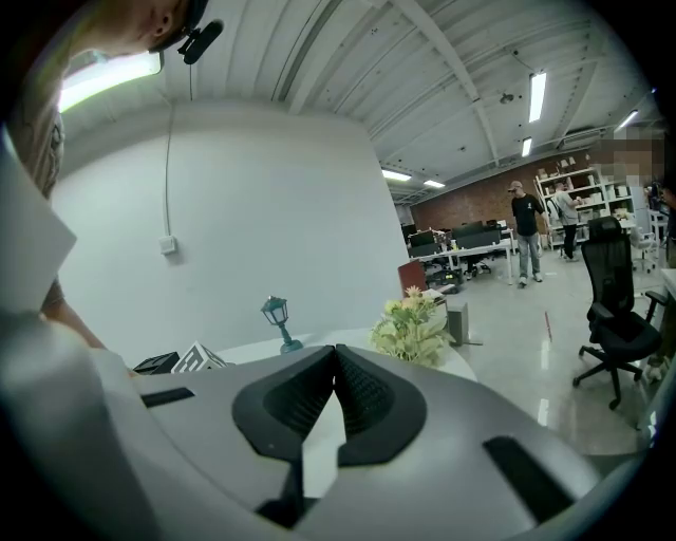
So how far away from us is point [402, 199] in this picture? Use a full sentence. Seen from the camera, point [402, 199] lies at a depth of 421 centimetres.
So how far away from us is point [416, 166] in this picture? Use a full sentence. Seen from the camera, point [416, 166] lies at a depth of 310 centimetres.
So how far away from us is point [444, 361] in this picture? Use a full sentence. Seen from the camera, point [444, 361] lies at a depth of 24 centimetres.
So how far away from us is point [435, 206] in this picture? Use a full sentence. Seen from the camera, point [435, 206] lies at a depth of 430 centimetres.
